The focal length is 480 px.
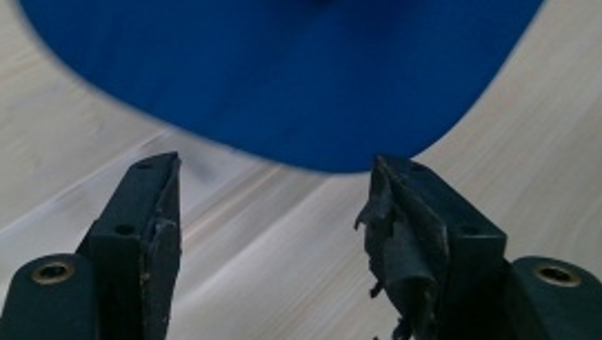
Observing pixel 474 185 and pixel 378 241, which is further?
pixel 474 185

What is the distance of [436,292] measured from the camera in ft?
0.264

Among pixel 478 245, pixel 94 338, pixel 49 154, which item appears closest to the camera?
pixel 94 338

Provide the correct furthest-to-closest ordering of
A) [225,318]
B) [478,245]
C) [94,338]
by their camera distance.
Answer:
[225,318] → [478,245] → [94,338]

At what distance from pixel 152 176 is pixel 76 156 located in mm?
207

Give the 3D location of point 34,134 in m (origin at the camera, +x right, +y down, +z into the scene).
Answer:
(-0.168, -0.023, 0.285)

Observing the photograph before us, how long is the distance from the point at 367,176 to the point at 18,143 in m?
0.213

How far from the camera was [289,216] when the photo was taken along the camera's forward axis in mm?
261

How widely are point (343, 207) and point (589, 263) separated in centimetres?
12.1

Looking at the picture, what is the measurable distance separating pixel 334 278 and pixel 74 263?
0.179m

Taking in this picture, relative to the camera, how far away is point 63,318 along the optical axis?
0.059 m

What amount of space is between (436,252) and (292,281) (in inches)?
6.30

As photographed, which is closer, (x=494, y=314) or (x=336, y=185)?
(x=494, y=314)

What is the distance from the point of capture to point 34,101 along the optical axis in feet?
1.007

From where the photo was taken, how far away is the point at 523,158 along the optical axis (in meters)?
0.304

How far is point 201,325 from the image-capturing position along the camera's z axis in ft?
0.703

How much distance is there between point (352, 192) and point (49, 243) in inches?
6.49

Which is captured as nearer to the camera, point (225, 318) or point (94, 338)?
point (94, 338)

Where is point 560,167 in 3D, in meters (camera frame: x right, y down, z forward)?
(0.149, -0.001, 0.300)

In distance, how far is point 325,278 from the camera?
0.237m

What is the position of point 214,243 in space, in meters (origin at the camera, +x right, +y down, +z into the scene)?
(-0.045, 0.038, 0.245)

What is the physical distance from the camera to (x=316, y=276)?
0.778 ft

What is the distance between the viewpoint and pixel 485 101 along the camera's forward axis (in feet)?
1.112
